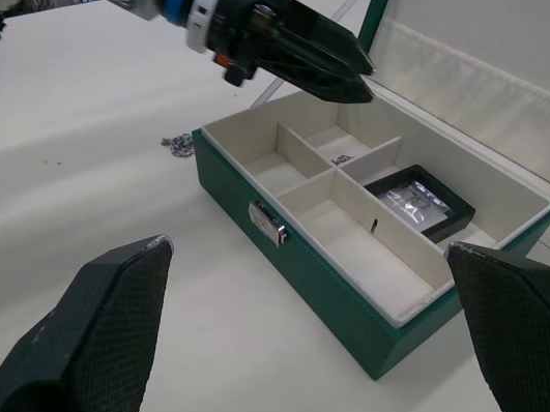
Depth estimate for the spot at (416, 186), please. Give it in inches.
13.6 in
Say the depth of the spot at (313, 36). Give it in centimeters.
25.0 cm
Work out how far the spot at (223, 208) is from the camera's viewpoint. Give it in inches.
13.6 in
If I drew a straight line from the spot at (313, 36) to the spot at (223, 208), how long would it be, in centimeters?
15.9 cm
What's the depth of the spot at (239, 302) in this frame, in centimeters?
28.2 cm
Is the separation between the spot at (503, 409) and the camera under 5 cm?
No
